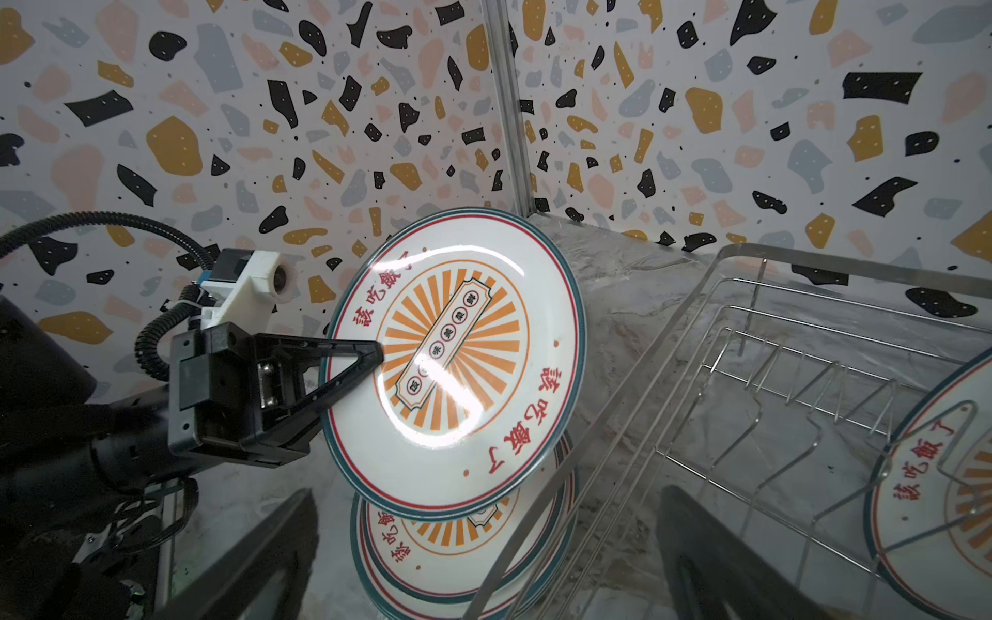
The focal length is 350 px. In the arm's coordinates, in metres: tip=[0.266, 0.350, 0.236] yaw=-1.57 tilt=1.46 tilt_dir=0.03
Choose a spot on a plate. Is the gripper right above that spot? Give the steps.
Plate: at (463, 295)
Going straight down, the gripper lands: below the image
Offset right in the image ≈ -0.020 m
Offset up in the image ≈ 0.147 m
Image right, in the arm's axes = (cos(yaw), sin(yaw)) = (cos(-1.57), sin(-1.57)) = (0.001, -1.000)
Image up, in the arm's axes = (-sin(yaw), cos(yaw)) = (1.000, 0.001)
Move = offset right × image right + offset up × image up = -0.020 × (0.001, -1.000) + 0.147 × (1.000, 0.001) = (0.147, 0.020) m
Goal = tip + move = (0.266, 0.350) + (0.147, 0.020) = (0.413, 0.370) m
Distance to move = √(0.147² + 0.020²) = 0.148 m
Lined up (within 0.02 m)? 0.148 ≥ 0.02, so no
